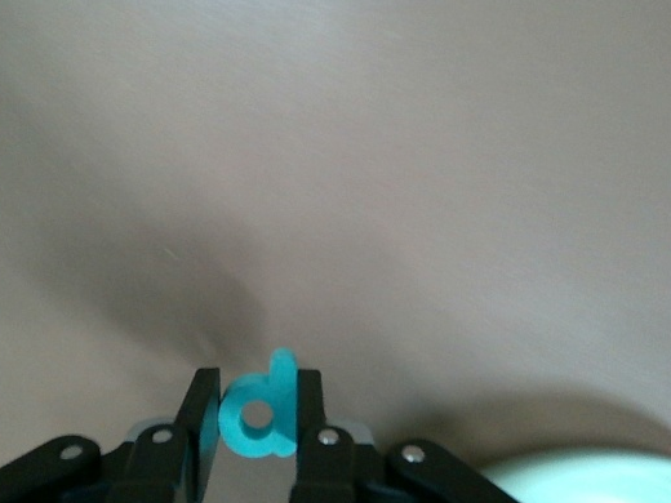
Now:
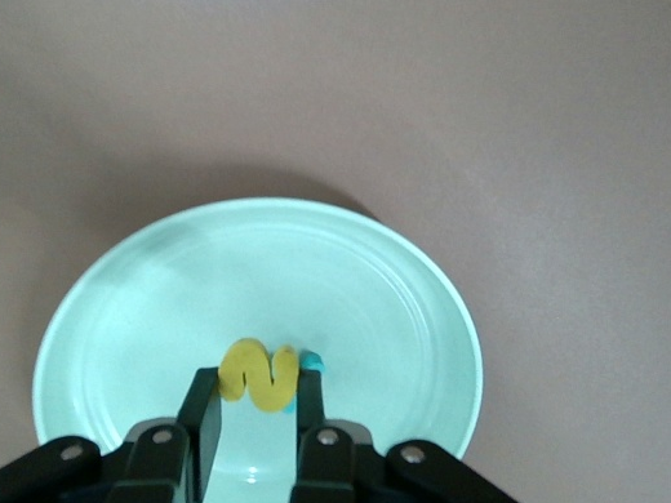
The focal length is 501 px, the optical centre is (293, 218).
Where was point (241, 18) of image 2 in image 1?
[595, 247]
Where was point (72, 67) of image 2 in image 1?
[411, 286]
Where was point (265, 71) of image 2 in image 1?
[610, 301]
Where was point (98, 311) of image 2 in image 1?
out of view
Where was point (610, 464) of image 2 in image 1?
out of view
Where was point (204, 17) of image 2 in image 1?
[556, 243]
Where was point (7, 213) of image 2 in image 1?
hidden
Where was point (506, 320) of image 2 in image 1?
out of view
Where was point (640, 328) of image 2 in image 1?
out of view
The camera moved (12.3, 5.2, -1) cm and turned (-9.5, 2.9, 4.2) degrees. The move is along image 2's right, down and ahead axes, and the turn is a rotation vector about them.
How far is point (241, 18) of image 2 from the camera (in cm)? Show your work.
Same point in image 1: (595, 247)
Lens distortion: small
With the camera's turn undone = (595, 247) rotated by (9.5, -2.9, -4.2) degrees = (562, 143)
Parallax in x = 562 - 241 = 321 px
Pixels from centre = 562 - 293 = 269 px
Depth = (focal length * move right - pixels from centre * move ahead) / parallax = (501 * 12.3 - 269 * (-1)) / 321 = (6162.3 - (-269)) / 321 = 6431.3 / 321 = 20.0 cm
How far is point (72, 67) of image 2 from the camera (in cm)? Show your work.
Same point in image 1: (411, 286)
Lens distortion: small
With the camera's turn undone = (411, 286) rotated by (9.5, -2.9, -4.2) degrees = (385, 195)
Parallax in x = 385 - 72 = 313 px
Pixels from centre = 385 - 293 = 92 px
Depth = (focal length * move right - pixels from centre * move ahead) / parallax = (501 * 12.3 - 92 * (-1)) / 313 = (6162.3 - (-92)) / 313 = 6254.3 / 313 = 20.0 cm
